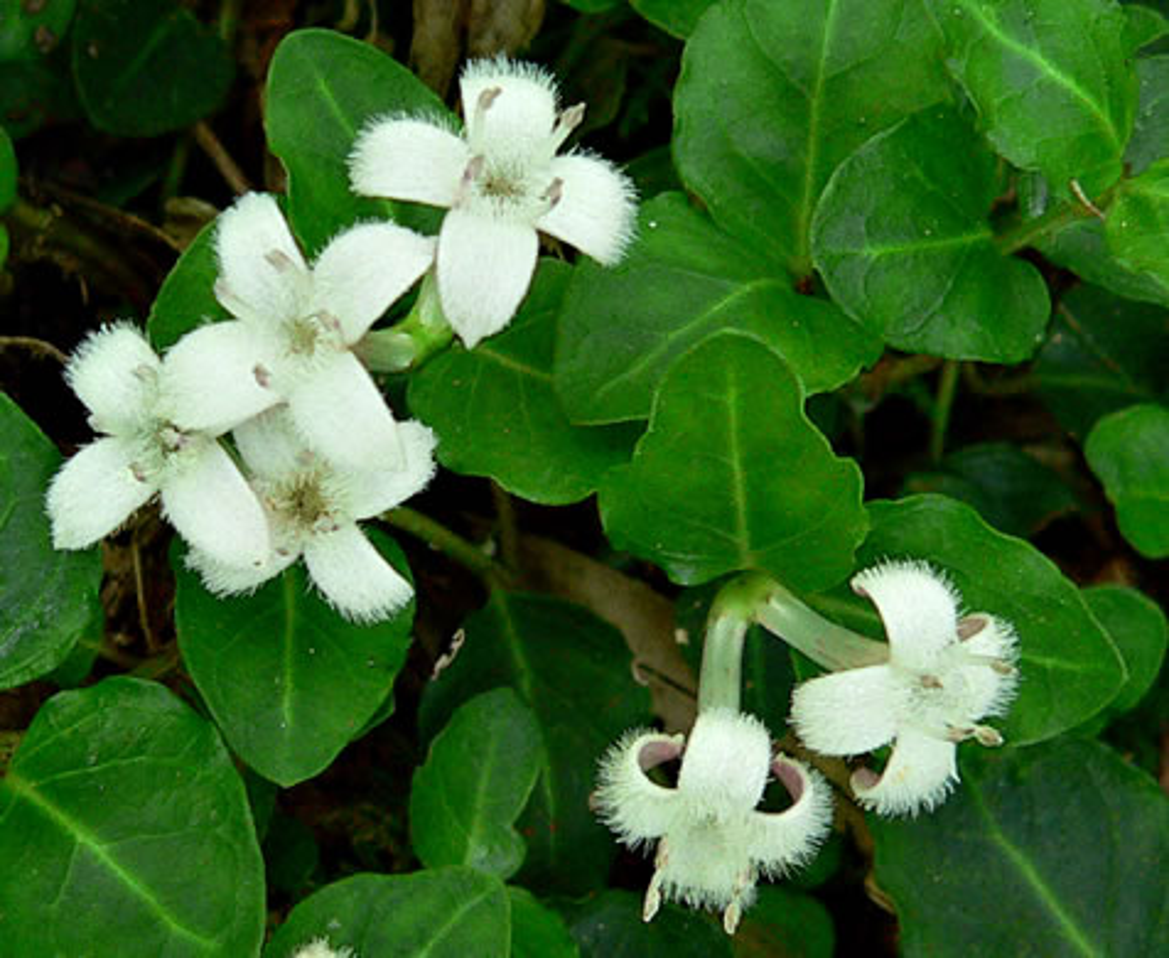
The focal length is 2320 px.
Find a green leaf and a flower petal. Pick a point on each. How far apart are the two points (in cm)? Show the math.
Green leaf: at (686, 313), depth ≈ 11.1 cm
Flower petal: at (482, 271), depth ≈ 10.0 cm
Offset in the image plane ≈ 0.9 cm
Depth offset = 11.1 − 10.0 = 1.1 cm
Total distance = √(offset in the image plane² + depth offset²) = √(0.9² + 1.1²) = 1.4 cm
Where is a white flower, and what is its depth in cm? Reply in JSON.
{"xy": [497, 190], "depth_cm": 10.3}
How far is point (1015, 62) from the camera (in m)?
0.107
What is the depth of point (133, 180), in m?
0.137
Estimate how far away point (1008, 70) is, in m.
0.107
